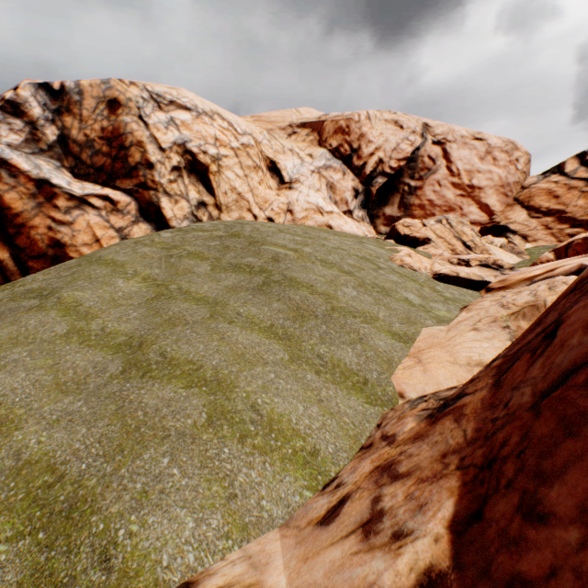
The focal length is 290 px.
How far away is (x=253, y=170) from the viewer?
25469 mm

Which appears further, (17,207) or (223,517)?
(17,207)

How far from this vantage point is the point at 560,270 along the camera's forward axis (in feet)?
43.5

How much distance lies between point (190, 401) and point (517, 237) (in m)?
37.8

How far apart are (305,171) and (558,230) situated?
27.2m

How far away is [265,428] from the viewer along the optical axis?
5.73 metres

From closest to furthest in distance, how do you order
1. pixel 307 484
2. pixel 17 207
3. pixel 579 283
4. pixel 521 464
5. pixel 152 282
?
1. pixel 521 464
2. pixel 579 283
3. pixel 307 484
4. pixel 152 282
5. pixel 17 207

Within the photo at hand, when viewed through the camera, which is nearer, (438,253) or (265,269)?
(265,269)

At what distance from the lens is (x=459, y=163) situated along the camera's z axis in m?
36.2

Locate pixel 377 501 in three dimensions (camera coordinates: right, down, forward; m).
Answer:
(0.94, 2.33, 3.31)

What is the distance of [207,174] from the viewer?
73.8ft

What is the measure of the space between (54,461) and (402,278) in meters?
14.4

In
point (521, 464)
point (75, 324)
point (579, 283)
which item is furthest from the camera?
point (75, 324)

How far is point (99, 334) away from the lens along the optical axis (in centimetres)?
904

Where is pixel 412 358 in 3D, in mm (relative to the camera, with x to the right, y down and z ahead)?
(3642, 1983, 9000)

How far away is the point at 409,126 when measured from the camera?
1375 inches

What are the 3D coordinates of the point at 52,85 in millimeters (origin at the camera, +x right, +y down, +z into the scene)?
(-16278, -14046, 19844)

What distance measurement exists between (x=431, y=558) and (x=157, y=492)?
3.86 meters

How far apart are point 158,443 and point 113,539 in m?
1.43

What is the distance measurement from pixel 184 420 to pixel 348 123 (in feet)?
119

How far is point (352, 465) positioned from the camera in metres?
5.22

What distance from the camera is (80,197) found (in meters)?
18.2
